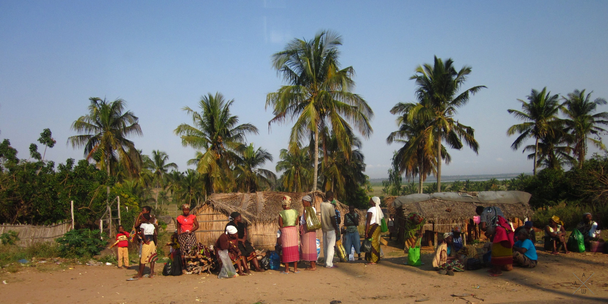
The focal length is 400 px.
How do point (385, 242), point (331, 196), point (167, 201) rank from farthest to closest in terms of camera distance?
1. point (167, 201)
2. point (385, 242)
3. point (331, 196)

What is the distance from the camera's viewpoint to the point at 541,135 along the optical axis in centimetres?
2753

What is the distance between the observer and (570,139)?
27812 mm

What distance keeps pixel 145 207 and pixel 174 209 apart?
229 ft

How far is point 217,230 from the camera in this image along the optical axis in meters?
15.3

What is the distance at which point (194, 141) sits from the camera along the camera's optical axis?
70.2ft

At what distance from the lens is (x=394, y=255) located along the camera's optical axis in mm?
12102

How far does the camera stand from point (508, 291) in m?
6.52

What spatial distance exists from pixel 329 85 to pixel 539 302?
42.2ft

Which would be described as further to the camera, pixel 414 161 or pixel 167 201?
pixel 167 201

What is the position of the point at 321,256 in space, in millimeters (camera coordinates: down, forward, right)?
(2680, 10125, 445)

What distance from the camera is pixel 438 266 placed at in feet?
26.0

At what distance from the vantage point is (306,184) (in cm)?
3362

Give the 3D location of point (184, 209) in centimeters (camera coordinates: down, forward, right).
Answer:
(116, 795, -241)

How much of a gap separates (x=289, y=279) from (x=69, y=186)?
1238 centimetres

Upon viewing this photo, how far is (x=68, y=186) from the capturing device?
15859 millimetres

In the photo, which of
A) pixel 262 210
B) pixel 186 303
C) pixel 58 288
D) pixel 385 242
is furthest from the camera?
pixel 262 210

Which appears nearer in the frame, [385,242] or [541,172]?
[385,242]

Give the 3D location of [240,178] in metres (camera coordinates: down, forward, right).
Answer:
(1.80, 27.05, -4.32)

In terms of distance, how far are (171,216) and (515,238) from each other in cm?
3797

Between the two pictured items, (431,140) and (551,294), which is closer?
(551,294)

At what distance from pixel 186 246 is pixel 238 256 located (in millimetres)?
1104

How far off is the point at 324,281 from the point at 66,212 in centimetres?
1248
